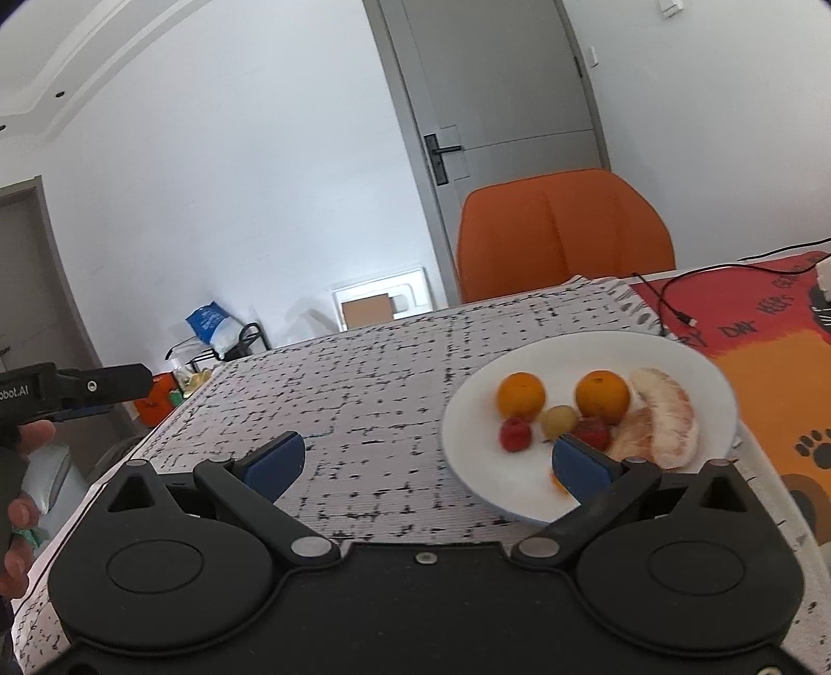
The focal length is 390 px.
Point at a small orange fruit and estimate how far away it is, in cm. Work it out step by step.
Position in the image: (520, 397)
Endpoints: (497, 393), (545, 398)
Size in pixels = sqrt((545 - 497)^2 + (398 - 393)^2) = 48 px
Actual size ≈ 3.7 cm
Distance from the camera = focal length * actual size / size in pixels = 390 * 3.7 / 48 = 30.1 cm
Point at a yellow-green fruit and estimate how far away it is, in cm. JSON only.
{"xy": [558, 420], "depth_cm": 25.5}
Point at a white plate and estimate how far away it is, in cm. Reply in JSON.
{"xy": [514, 484], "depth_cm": 23.9}
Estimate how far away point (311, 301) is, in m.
1.929
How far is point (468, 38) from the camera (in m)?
1.329
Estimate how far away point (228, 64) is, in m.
1.408
